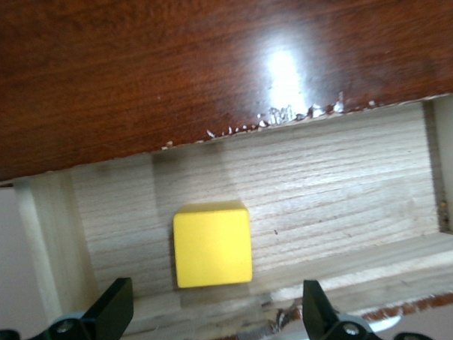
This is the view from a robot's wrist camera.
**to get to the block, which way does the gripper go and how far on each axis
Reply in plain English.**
Seen from the gripper's frame, the fingertips reach the block by moving 0.3 in to the left, 0.5 in up and 1.2 in forward.

